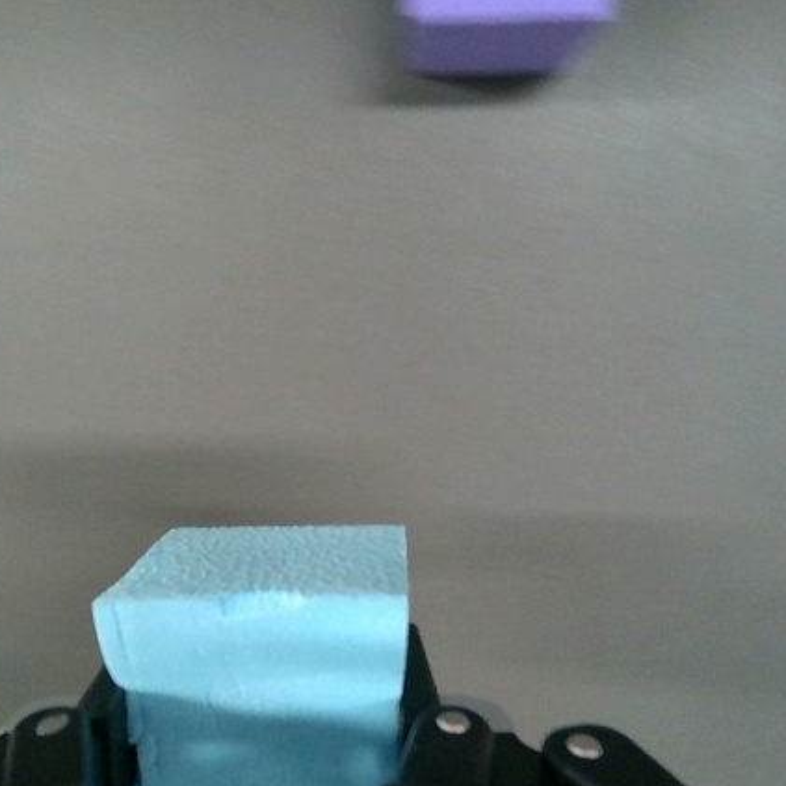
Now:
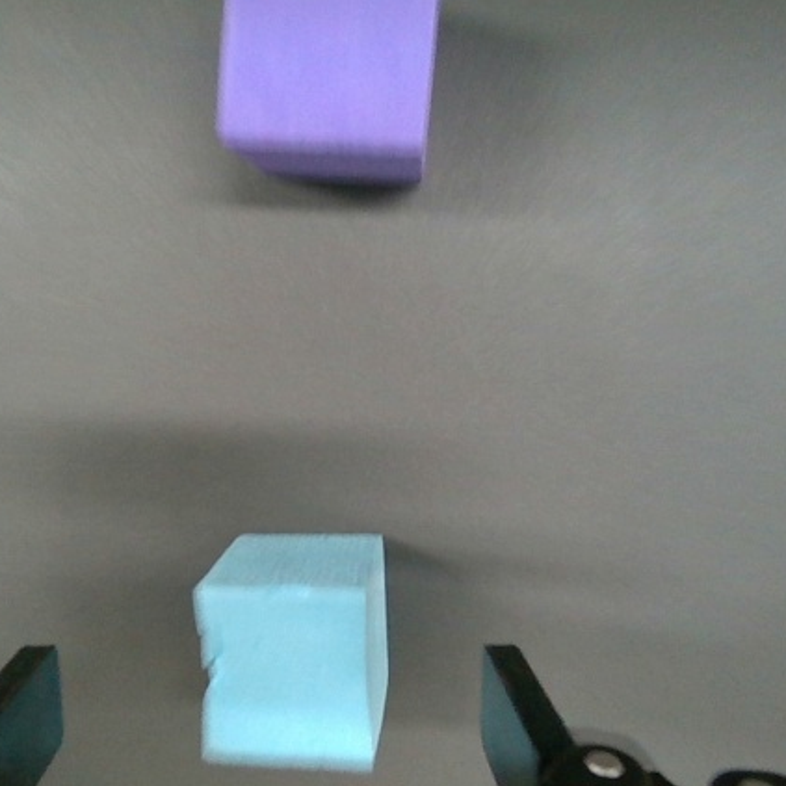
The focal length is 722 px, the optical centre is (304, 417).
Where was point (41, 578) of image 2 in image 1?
[200, 483]
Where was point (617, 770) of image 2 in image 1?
on the gripper
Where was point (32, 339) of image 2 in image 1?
[185, 249]
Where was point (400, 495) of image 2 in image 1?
[550, 371]
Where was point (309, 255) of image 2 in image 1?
[456, 148]
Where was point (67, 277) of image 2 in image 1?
[219, 187]
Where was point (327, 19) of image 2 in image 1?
out of view
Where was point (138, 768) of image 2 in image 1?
hidden
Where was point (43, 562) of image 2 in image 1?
[201, 467]
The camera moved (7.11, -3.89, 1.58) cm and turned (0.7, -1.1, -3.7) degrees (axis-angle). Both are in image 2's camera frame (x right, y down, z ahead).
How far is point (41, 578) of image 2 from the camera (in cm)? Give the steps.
In image 1: (200, 483)
Lens distortion: small
Without the rotation = (200, 483) rotated by (-0.7, 1.1, 3.7) degrees = (210, 485)
Parallax in x = 210 - 41 = 169 px
Pixels from centre = 210 - 304 = -94 px
Depth = (focal length * move right - pixels from centre * move ahead) / parallax = (722 * 7.11 - (-94) * 1.58) / 169 = (5133.42 - (-148.52)) / 169 = 5281.94 / 169 = 31.3 cm
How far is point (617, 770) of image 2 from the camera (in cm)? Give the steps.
In image 1: it moves with the camera, so can't triangulate
Estimated depth: about 10.1 cm
